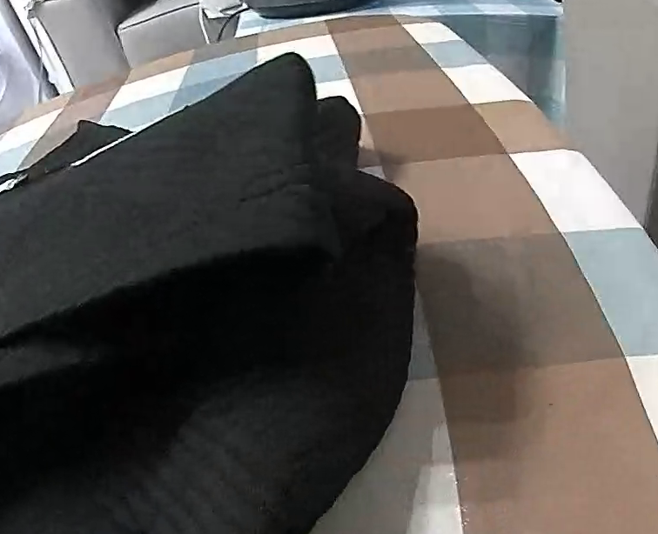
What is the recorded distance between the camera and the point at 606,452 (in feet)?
0.442

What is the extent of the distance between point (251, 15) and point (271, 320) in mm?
1117

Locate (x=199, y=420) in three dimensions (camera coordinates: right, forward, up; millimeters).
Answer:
(-33, 132, -40)

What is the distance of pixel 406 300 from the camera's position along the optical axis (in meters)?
0.179

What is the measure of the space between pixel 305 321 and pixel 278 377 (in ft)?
0.071

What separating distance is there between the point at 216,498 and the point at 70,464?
0.049 metres

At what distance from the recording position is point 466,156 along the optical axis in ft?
0.882

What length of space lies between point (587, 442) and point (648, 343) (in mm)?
51

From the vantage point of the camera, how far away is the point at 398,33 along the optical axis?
461 millimetres

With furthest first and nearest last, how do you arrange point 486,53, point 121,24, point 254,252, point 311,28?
point 121,24, point 486,53, point 311,28, point 254,252

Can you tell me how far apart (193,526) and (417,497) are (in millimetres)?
61

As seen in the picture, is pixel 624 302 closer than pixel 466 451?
No

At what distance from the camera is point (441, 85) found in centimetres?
34.8

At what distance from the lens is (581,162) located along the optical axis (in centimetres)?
25.5

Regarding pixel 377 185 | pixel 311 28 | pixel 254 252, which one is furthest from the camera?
pixel 311 28

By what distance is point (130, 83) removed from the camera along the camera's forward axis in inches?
19.15

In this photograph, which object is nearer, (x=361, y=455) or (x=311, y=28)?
(x=361, y=455)

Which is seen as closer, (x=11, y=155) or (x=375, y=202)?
(x=375, y=202)

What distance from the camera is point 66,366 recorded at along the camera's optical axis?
0.405 ft

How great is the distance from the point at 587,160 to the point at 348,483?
215 mm

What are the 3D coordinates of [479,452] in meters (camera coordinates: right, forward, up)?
(0.044, 0.141, -0.049)

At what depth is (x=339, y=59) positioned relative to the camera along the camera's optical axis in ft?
1.368

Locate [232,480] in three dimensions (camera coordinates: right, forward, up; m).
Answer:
(-0.022, 0.115, -0.049)
